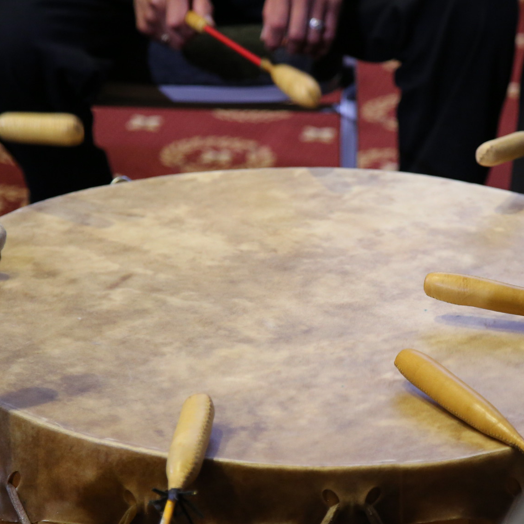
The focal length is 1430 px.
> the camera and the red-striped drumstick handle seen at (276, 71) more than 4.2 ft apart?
Yes.
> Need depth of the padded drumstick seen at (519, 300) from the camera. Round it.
4 ft.
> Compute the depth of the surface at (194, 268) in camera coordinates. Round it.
5 ft.
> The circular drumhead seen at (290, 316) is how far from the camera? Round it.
5 ft.
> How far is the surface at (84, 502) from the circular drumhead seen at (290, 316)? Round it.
1 ft.
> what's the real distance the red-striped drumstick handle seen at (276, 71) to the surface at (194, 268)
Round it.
2 ft.
